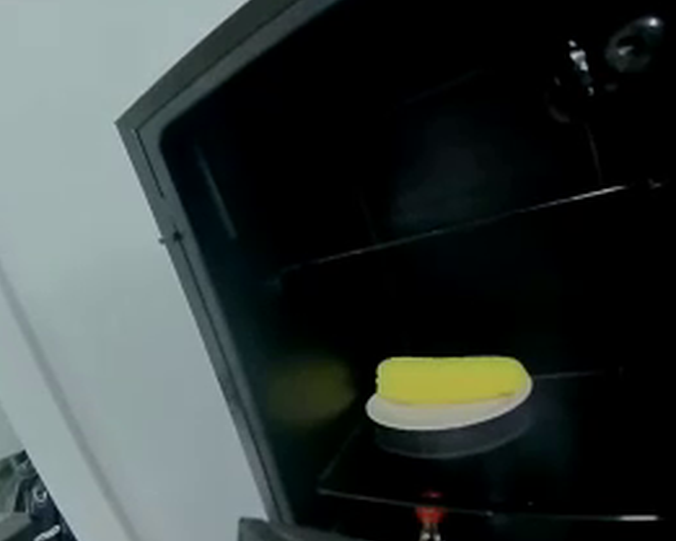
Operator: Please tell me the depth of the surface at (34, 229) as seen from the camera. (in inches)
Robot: About 20.6 in.
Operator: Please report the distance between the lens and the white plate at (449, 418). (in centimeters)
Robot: Around 41.5 cm.
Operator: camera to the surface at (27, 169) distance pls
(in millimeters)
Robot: The surface at (27, 169) sits about 521 mm away.
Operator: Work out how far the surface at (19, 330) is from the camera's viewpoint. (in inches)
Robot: Around 19.6 in.
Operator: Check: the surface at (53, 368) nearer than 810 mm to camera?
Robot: yes
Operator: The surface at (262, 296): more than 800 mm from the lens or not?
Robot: no
